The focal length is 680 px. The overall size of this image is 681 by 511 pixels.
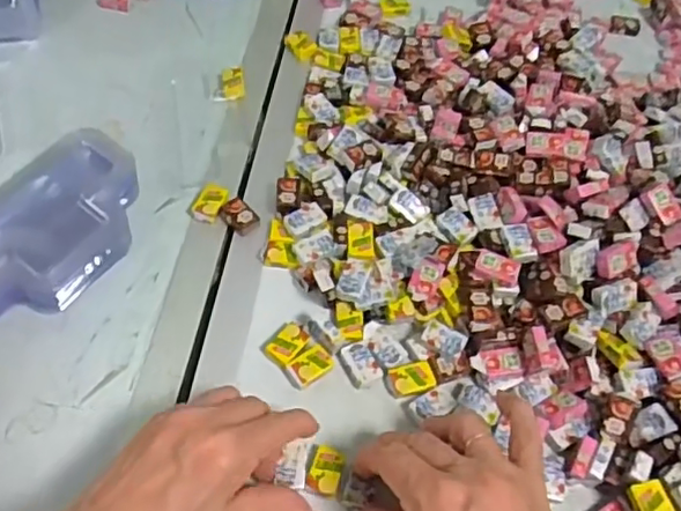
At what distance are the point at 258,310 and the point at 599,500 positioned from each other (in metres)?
0.225

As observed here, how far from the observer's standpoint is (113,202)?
0.426 metres

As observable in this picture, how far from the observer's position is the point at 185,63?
54.6cm

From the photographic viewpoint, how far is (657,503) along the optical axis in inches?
14.42

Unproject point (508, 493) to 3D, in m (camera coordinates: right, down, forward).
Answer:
(0.075, 0.106, 0.307)

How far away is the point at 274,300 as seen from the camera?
43.2cm

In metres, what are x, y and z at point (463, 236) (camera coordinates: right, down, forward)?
(0.080, -0.013, 0.450)

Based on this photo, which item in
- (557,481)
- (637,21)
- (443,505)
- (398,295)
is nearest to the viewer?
(443,505)

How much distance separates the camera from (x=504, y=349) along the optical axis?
413mm

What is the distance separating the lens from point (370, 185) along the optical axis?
1.529 ft

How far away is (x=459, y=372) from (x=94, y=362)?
0.219 m

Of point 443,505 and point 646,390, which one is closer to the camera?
point 443,505

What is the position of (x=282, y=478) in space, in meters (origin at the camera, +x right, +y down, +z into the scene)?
(-0.031, 0.120, 0.363)

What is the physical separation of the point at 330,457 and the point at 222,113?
0.280m

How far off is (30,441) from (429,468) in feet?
0.720

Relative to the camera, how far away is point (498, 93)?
1.691 feet

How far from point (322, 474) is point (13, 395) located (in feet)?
0.599

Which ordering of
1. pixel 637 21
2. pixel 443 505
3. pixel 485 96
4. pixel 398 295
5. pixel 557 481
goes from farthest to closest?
pixel 637 21 → pixel 485 96 → pixel 398 295 → pixel 557 481 → pixel 443 505

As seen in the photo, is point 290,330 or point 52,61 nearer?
point 290,330

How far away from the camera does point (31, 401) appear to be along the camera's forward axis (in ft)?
1.242

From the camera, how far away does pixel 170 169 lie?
0.485 metres

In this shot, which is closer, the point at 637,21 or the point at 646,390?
the point at 646,390

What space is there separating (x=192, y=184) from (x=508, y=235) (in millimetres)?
220
